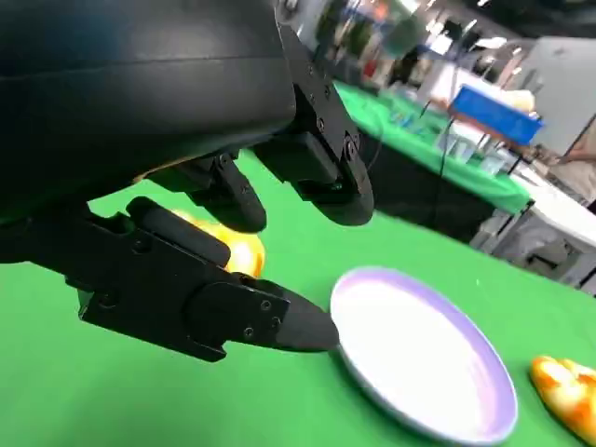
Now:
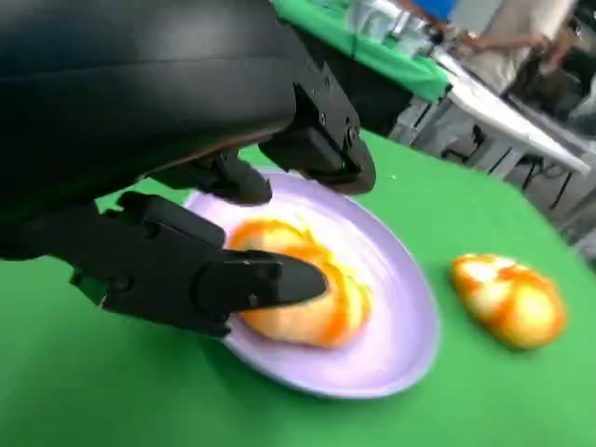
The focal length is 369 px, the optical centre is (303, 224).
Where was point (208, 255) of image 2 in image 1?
on the gripper
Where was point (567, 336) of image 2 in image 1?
out of view
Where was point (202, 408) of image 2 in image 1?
[349, 427]
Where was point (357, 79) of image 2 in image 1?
[443, 192]
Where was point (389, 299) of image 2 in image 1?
[475, 382]
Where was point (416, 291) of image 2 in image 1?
[498, 378]
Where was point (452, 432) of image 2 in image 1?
out of view
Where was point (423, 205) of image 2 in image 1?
[505, 309]
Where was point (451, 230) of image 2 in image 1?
[532, 335]
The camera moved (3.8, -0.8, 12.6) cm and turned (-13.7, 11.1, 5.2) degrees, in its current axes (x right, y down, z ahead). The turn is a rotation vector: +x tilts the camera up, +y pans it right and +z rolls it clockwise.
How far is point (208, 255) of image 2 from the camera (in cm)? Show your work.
In image 1: it moves with the camera, so can't triangulate
Estimated depth ~ 10.3 cm
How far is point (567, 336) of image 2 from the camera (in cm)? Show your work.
In image 1: out of view, so can't triangulate
Estimated depth ~ 38.8 cm
